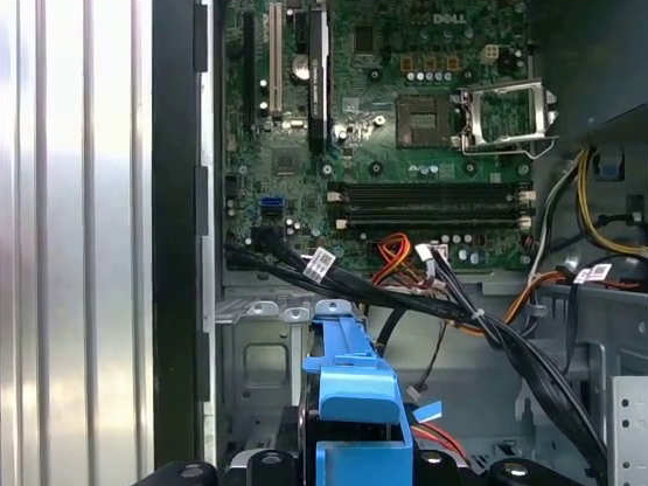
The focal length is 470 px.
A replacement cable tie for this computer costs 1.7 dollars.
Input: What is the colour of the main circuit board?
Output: Green
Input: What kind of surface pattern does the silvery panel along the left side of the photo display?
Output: Vertical ridges
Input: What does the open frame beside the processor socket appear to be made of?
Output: The frame appears to be made of metal.
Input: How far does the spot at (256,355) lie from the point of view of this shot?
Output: 37.4 cm
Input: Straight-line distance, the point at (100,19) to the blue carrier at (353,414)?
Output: 40.4 cm
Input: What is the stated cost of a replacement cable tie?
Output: The stated cost of a replacement cable tie is 1.7 dollars.
